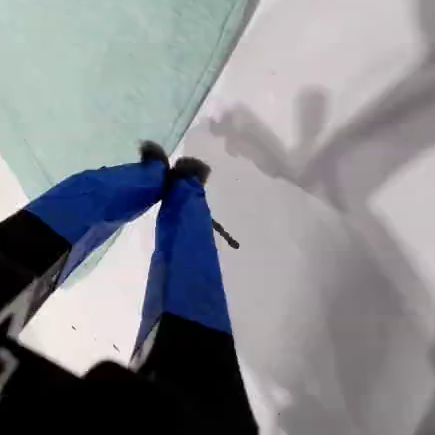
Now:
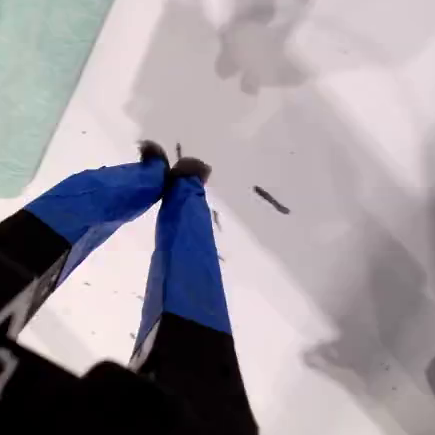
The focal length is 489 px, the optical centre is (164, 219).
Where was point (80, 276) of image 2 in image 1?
[59, 321]
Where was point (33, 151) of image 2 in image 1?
[30, 186]
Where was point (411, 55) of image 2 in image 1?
[345, 93]
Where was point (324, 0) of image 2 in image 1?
[268, 41]
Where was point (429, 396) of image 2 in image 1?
out of view
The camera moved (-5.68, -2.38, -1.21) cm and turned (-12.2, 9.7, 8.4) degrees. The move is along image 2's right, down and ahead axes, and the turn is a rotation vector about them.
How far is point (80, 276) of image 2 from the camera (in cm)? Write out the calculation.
Same point in image 1: (59, 321)
Lens distortion: small
Corrected for the turn = (59, 321) rotated by (12.2, -9.7, -8.4) degrees = (-19, 239)
Shift in x = -19 - 80 = -99 px
Pixels from centre = -19 - 164 = -183 px
Depth = (focal length * move right - pixels from centre * move ahead) / shift = (489 * (-5.68) - (-183) * (-1.21)) / (-99) = (-2777.52 - 221.43) / (-99) = -2998.95 / (-99) = 30.3 cm
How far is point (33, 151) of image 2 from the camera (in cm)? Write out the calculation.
Same point in image 1: (30, 186)
Lens distortion: small
Corrected for the turn = (30, 186) rotated by (12.2, -9.7, -8.4) degrees = (-83, 101)
Shift in x = -83 - 33 = -116 px
Pixels from centre = -83 - 164 = -247 px
Depth = (focal length * move right - pixels from centre * move ahead) / shift = (489 * (-5.68) - (-247) * (-1.21)) / (-116) = (-2777.52 - 298.87) / (-116) = -3076.39 / (-116) = 26.5 cm
